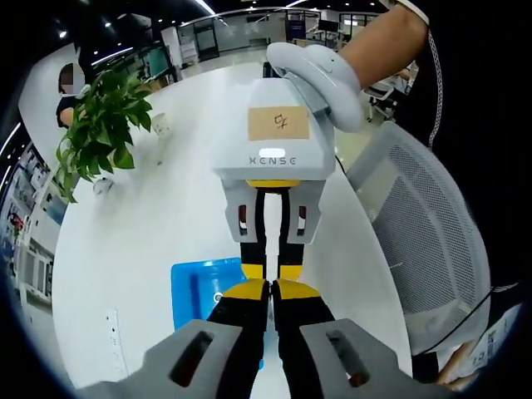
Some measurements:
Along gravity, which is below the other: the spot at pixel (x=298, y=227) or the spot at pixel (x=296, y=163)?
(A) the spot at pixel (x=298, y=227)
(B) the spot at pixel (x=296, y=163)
(A)
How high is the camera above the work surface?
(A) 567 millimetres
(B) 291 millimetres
(B)
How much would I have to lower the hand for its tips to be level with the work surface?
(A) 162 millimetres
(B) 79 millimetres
(A)
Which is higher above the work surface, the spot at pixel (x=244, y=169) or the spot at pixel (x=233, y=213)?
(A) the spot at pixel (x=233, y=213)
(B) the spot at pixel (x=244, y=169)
(B)
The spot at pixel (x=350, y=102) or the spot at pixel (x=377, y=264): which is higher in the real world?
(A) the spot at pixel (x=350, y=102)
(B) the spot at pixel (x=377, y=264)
(A)
